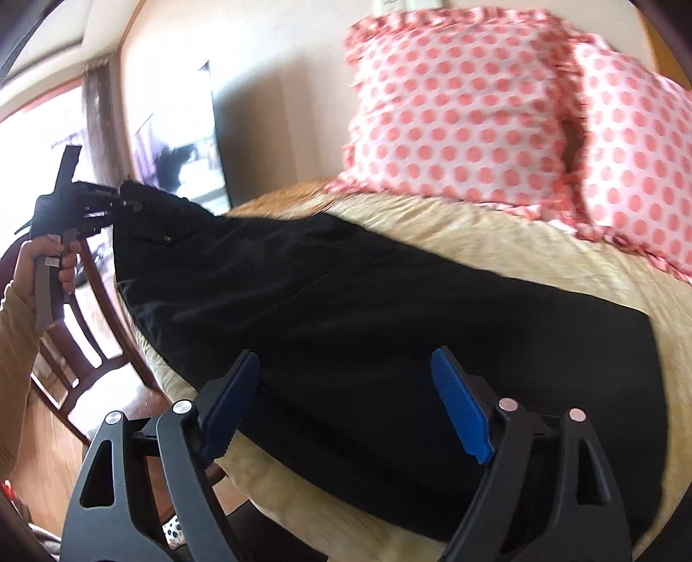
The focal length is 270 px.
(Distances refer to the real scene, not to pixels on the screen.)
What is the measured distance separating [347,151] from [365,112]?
0.12 metres

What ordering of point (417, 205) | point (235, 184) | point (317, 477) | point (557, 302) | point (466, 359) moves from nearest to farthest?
point (317, 477) → point (466, 359) → point (557, 302) → point (417, 205) → point (235, 184)

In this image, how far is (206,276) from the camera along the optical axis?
257 mm

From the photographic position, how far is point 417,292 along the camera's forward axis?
8.27 inches

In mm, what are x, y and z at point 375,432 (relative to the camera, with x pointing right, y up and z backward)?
(15, -75, -116)

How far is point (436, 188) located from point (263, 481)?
1.539ft

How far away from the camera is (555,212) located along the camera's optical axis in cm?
30.6

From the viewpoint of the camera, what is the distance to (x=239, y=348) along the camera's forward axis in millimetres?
169

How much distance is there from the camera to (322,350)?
0.546ft

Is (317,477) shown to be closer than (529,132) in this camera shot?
Yes

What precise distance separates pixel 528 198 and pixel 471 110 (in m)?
0.18

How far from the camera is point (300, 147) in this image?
0.75 m

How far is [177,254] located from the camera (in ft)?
0.98

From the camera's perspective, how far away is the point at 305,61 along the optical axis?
22.44 inches

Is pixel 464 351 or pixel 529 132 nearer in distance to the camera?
pixel 464 351

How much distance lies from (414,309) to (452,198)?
315 mm

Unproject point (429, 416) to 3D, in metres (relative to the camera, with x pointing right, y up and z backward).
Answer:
(0.044, -0.069, -0.120)

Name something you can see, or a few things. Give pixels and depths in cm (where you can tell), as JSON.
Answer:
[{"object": "cream bedspread", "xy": [497, 233], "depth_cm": 30.4}, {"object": "wooden chair", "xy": [87, 337]}, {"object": "television", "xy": [186, 143]}]
